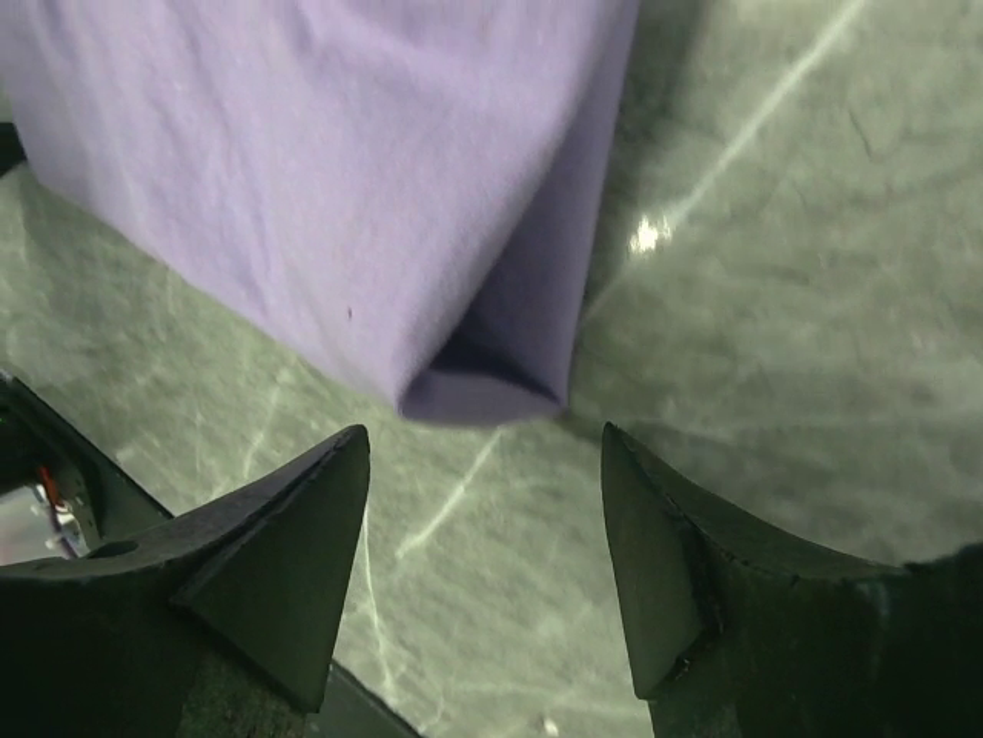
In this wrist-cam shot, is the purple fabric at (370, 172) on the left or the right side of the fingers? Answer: Left.
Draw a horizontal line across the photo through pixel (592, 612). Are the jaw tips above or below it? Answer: Above.
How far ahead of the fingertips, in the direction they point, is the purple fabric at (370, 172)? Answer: ~1.3 in.
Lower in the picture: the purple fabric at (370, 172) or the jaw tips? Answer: The jaw tips.
